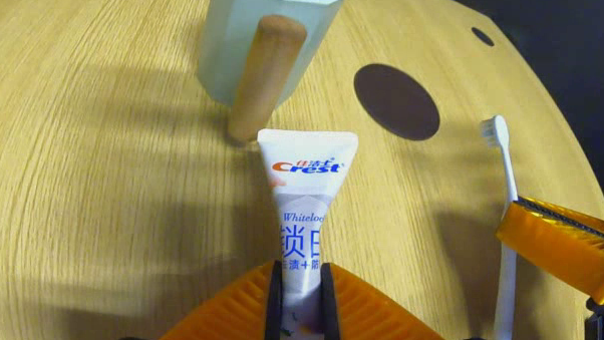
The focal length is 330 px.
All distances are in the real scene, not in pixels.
Please estimate how far the spot at pixel (x=285, y=155) lies from the spot at pixel (x=416, y=336).
Answer:
4.2 inches
What distance separates the spot at pixel (x=416, y=336) from the camera?
Answer:
3.5 inches
Length of the straight line joining the spot at pixel (x=249, y=301) and the spot at pixel (x=352, y=293)?
Answer:
1.6 inches
Estimate how far the spot at pixel (x=226, y=316) lies from the spot at pixel (x=483, y=4) in the physical scene.
Answer:
27.3 inches
